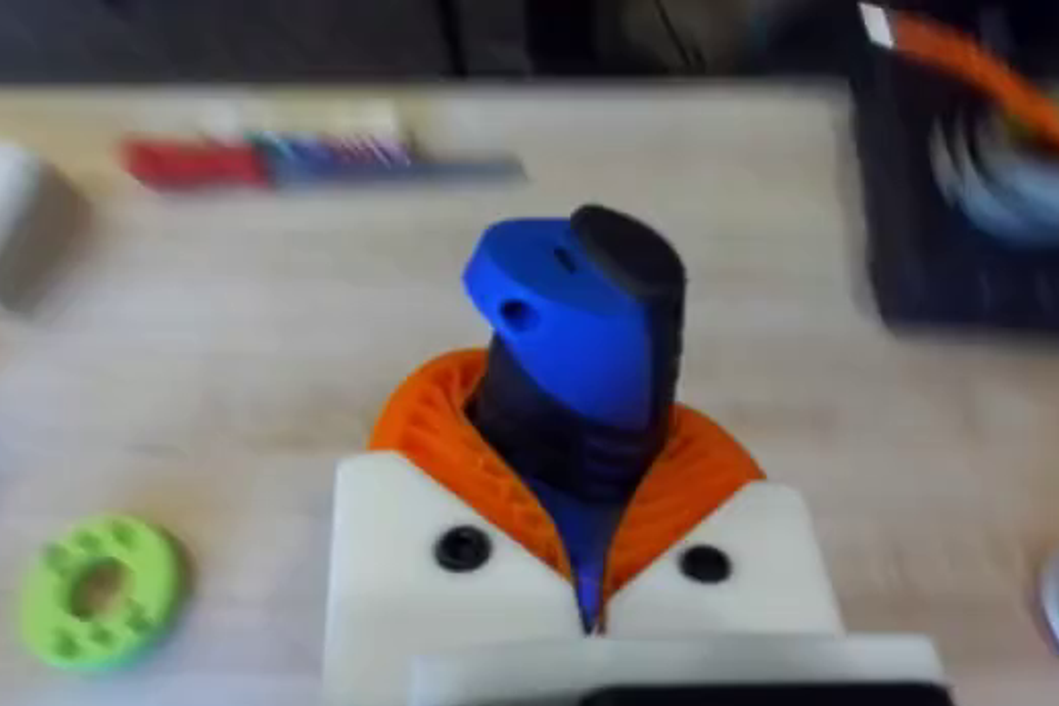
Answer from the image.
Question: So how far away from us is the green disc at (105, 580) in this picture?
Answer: 46 cm

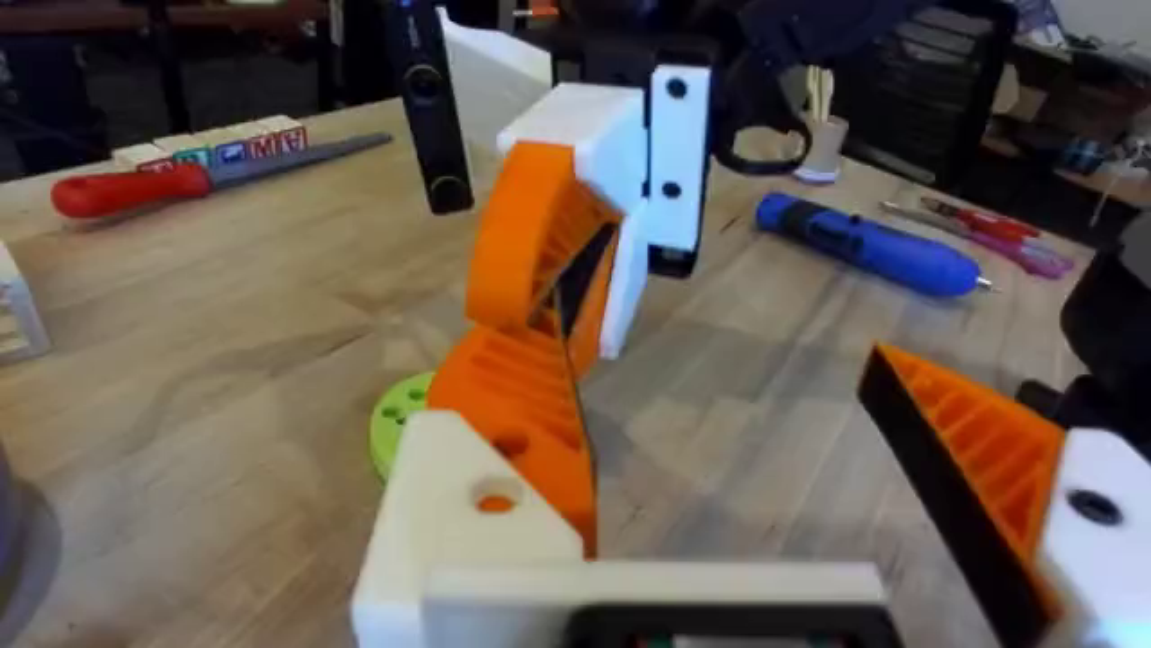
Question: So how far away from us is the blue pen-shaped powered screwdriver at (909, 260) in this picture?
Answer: 61 cm

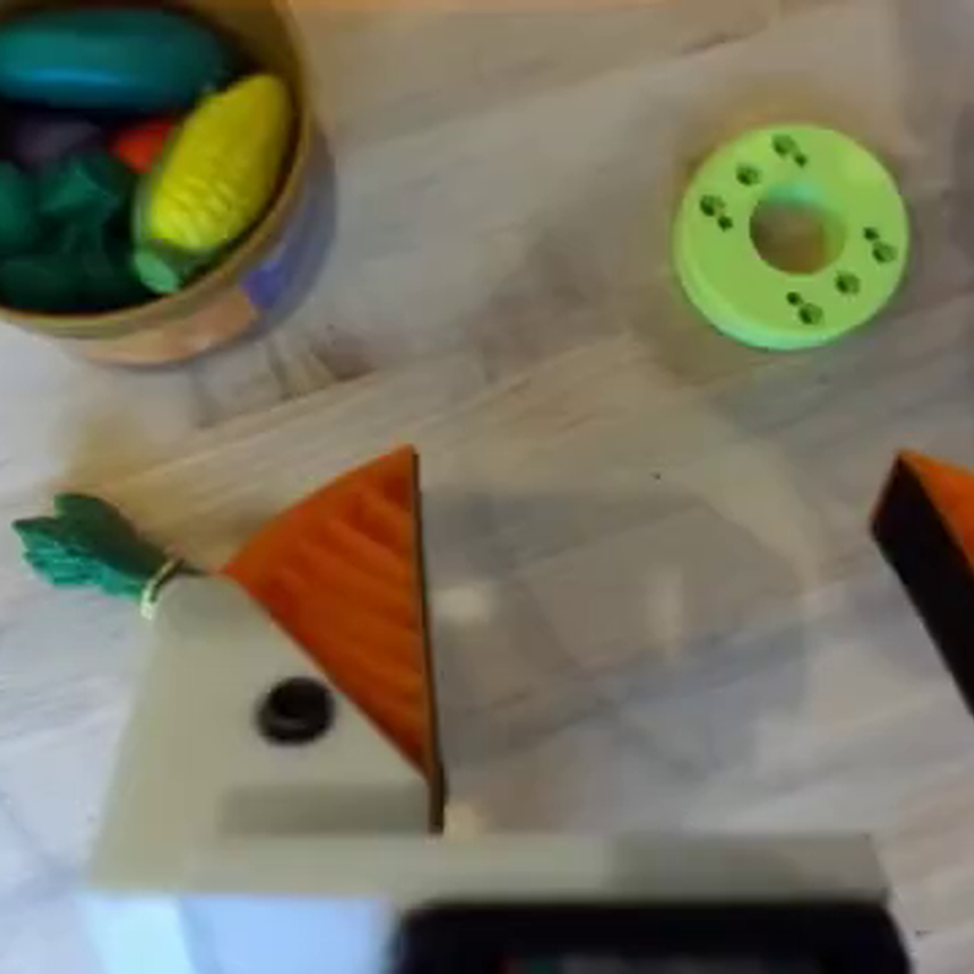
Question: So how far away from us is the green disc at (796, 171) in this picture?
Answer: 41 cm

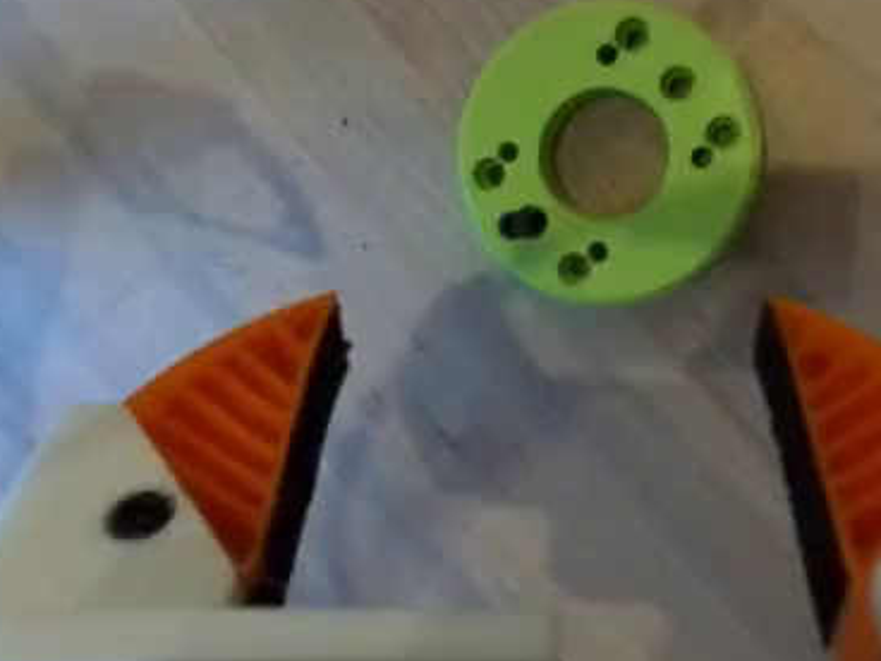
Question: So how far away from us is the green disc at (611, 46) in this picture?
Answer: 25 cm

